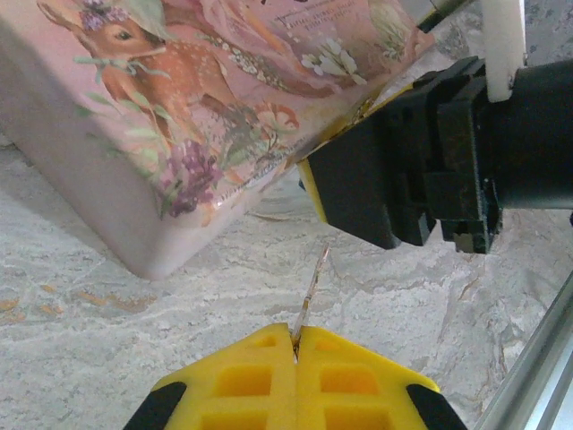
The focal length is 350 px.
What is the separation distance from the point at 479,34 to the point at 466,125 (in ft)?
1.90

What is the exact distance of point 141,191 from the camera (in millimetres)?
111

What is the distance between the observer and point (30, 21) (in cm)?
10.6

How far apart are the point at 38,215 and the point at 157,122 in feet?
0.30

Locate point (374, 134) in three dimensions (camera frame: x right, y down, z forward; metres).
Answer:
(0.032, -0.031, 0.135)

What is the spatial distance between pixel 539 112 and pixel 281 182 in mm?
152

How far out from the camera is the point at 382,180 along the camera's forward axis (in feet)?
0.47

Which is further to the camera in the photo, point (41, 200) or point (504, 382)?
point (504, 382)

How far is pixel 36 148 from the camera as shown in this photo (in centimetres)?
15.2

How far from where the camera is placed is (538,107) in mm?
119

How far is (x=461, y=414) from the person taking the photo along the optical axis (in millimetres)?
225

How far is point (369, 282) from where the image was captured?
0.776 ft

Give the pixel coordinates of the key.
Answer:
[311, 290]

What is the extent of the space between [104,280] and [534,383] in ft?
1.03

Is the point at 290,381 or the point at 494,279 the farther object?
the point at 494,279

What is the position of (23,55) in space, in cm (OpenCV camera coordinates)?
(-8.3, -5.0, 10.7)

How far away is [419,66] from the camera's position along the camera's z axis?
0.41m

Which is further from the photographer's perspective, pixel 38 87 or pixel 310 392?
pixel 38 87
